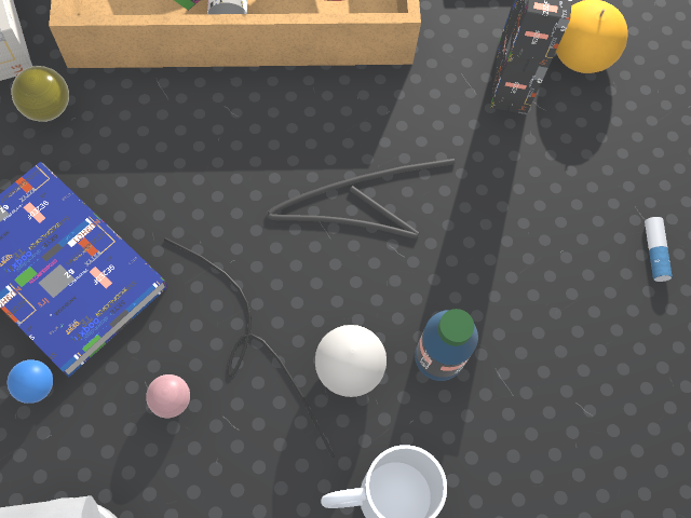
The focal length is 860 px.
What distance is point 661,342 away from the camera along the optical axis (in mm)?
854

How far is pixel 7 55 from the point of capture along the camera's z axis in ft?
2.946

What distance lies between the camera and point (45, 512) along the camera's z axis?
635mm

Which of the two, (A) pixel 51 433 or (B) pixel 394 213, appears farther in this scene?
(B) pixel 394 213

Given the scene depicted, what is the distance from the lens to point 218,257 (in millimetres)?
867

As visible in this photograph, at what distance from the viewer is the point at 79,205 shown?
0.857m

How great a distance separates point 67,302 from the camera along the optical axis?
0.820 metres

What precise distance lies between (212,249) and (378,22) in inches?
11.47

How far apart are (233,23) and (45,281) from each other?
0.320 metres

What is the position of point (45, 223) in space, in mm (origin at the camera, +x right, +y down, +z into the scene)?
(-296, -35, 849)

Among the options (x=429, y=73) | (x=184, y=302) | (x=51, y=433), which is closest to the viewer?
(x=51, y=433)

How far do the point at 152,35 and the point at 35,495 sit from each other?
1.537 feet

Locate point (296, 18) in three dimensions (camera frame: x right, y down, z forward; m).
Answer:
(-0.051, -0.248, 0.887)

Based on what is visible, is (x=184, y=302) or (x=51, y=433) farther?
(x=184, y=302)

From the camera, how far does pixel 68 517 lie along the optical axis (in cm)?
62.8

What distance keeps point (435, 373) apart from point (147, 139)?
39.1 centimetres

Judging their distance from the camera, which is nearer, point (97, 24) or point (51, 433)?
point (51, 433)

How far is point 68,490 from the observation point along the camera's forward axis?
0.778m

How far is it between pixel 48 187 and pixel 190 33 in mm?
215

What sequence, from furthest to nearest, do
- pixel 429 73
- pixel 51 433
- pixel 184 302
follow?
pixel 429 73 → pixel 184 302 → pixel 51 433

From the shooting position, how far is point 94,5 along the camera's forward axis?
968 millimetres

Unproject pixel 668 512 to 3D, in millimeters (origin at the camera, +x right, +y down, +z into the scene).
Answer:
(299, 234, 794)

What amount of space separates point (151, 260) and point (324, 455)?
260 millimetres
